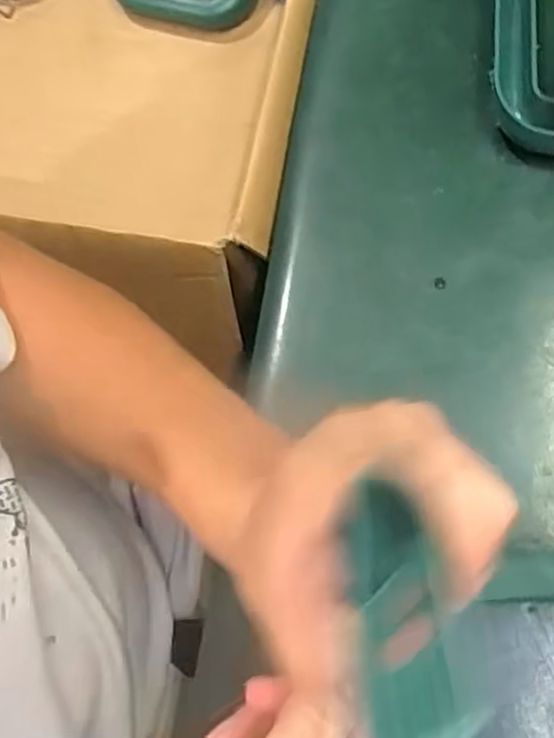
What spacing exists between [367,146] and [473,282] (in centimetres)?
10.4

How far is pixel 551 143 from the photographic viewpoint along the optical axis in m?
0.35

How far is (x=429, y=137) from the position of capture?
38.2 centimetres

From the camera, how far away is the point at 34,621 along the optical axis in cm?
32.2

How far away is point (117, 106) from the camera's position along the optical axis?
50.6cm

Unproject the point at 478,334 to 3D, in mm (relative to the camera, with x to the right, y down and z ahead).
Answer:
(106, -18, 339)

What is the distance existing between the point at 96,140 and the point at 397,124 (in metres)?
0.22

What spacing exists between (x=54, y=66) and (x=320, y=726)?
0.48m

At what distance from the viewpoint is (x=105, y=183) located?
1.641 ft

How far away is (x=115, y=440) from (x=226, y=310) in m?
0.15

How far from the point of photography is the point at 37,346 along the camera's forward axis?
31.7 centimetres

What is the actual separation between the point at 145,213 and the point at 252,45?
146 millimetres

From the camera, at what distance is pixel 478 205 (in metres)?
0.36

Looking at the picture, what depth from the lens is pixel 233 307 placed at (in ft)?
1.40

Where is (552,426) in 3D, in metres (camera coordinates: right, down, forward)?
(0.139, 0.028, 0.322)

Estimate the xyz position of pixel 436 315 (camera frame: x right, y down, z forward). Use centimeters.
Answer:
(8.6, -2.8, 34.9)

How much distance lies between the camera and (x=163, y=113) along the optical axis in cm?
49.8
